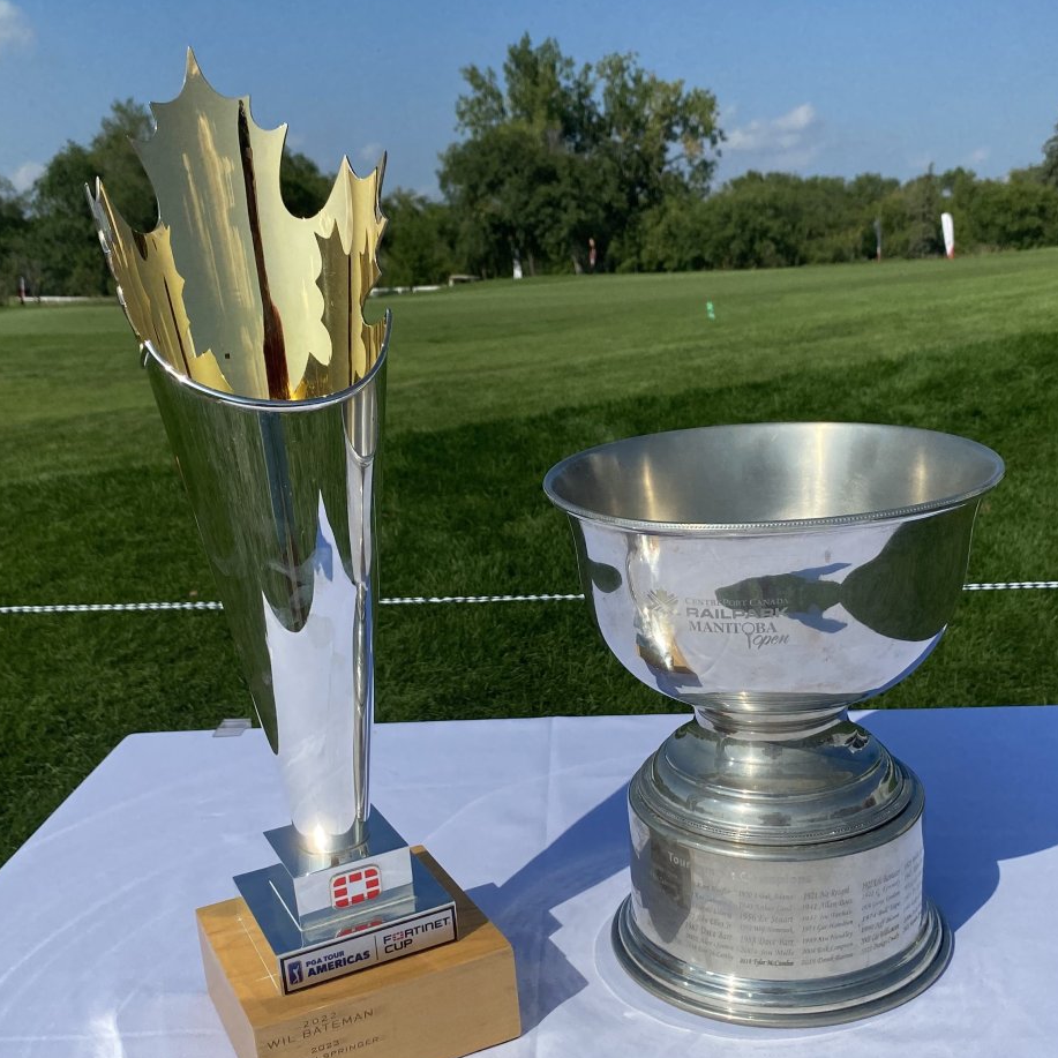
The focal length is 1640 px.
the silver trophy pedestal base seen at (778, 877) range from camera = 876 millimeters
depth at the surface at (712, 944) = 905 millimeters
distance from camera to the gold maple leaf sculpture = 852 millimeters
